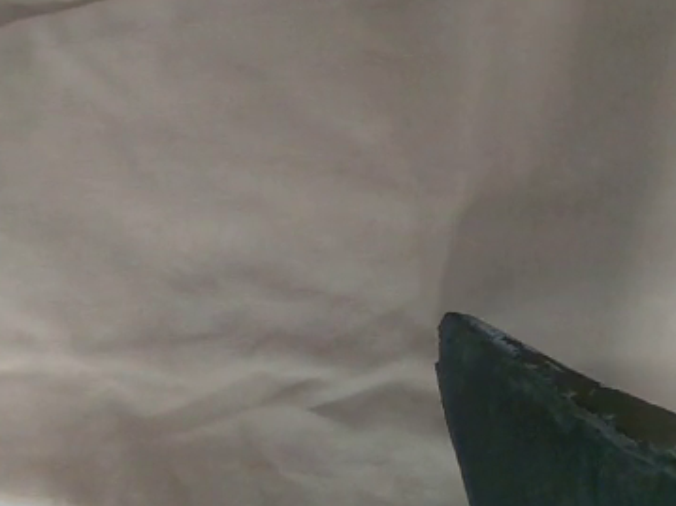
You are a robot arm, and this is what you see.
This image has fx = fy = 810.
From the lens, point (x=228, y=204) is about 16.4 cm away.
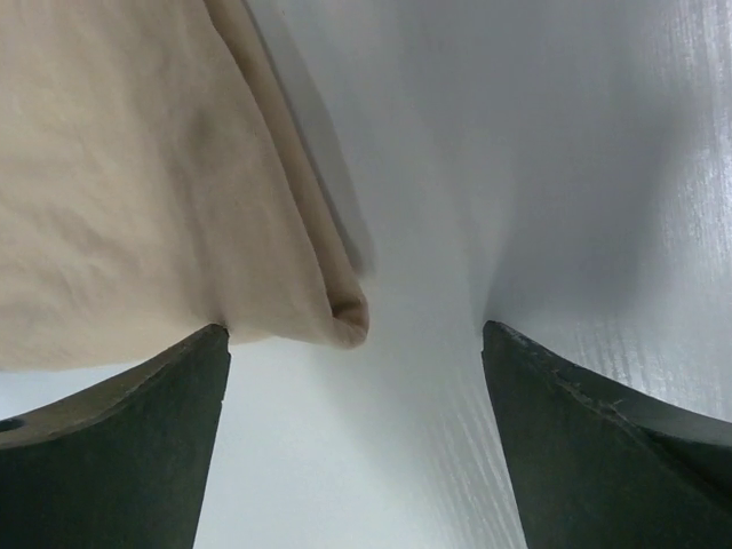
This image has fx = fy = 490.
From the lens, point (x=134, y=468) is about 8.4 cm away.
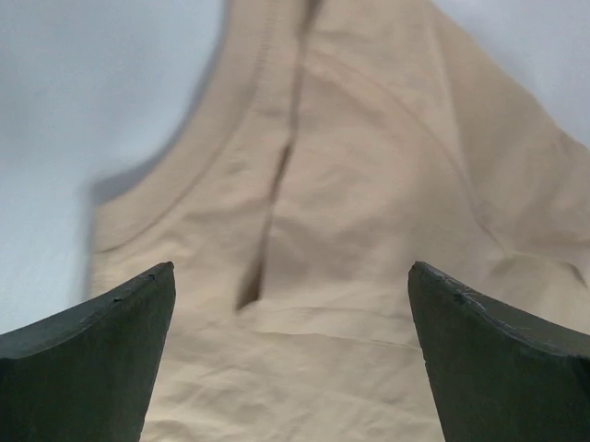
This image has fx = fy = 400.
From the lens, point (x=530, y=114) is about 30.4 cm away.
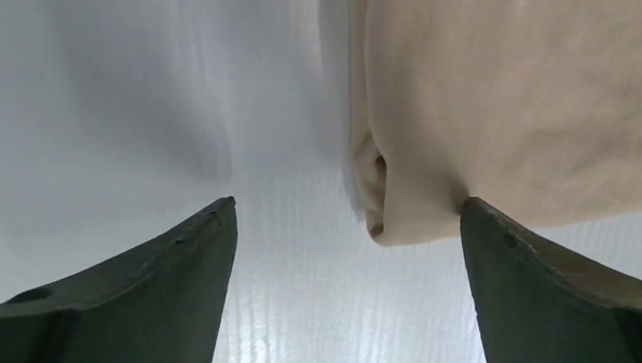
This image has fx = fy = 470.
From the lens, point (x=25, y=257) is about 15.8 cm away.
